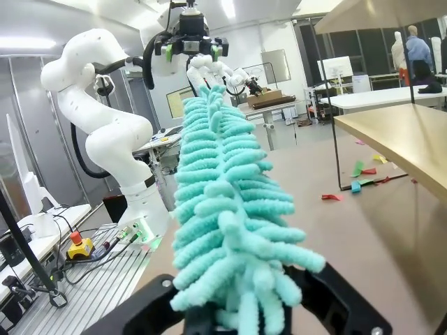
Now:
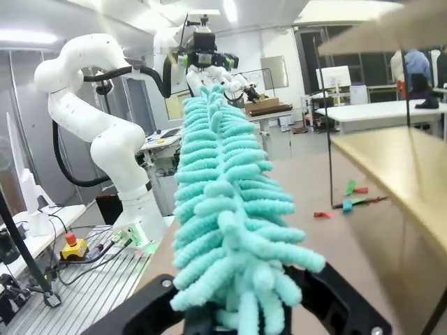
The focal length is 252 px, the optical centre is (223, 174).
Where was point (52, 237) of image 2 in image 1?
[57, 237]
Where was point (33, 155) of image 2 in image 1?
[38, 160]
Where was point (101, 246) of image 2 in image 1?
[107, 243]
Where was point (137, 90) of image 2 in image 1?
[139, 91]
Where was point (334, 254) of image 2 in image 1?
[345, 237]
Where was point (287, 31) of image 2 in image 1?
[286, 25]
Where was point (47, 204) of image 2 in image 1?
[52, 205]
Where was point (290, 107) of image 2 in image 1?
[293, 98]
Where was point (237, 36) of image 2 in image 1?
[236, 32]
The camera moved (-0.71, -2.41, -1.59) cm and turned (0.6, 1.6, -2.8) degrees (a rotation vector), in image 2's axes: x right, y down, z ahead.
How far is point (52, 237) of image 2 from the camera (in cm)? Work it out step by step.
Match in image 1: (57, 237)
Lens distortion: too large to triangulate
Depth by eye ≈ 73.0 cm
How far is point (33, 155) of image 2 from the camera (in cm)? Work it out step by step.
Match in image 1: (38, 160)
Lens distortion: too large to triangulate
Depth by eye ≈ 286.4 cm
